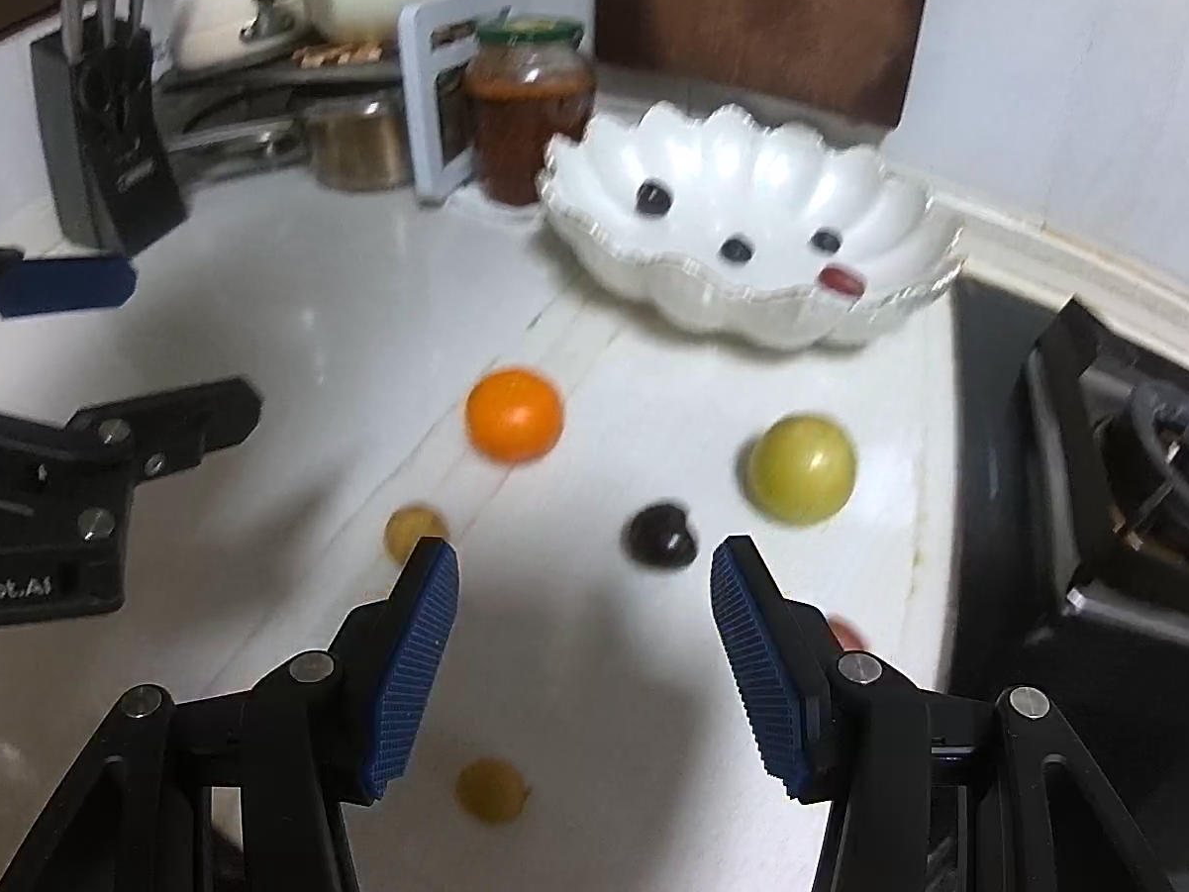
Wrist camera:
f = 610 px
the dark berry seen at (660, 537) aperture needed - 2.7 centimetres
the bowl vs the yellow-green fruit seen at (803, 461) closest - the yellow-green fruit
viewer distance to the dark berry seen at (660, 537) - 22.8 centimetres
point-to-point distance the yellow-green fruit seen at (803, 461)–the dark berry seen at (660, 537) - 6.5 centimetres
